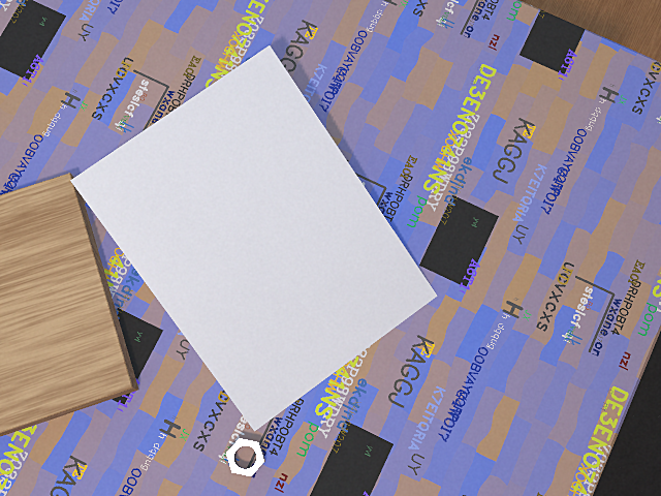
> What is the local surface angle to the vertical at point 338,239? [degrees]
70
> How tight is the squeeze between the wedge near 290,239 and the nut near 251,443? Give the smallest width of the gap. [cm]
0.5
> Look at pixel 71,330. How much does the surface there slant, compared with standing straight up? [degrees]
90
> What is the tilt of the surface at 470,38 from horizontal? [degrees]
0
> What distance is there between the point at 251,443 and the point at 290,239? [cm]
11.8
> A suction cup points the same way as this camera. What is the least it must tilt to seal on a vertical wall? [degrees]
78
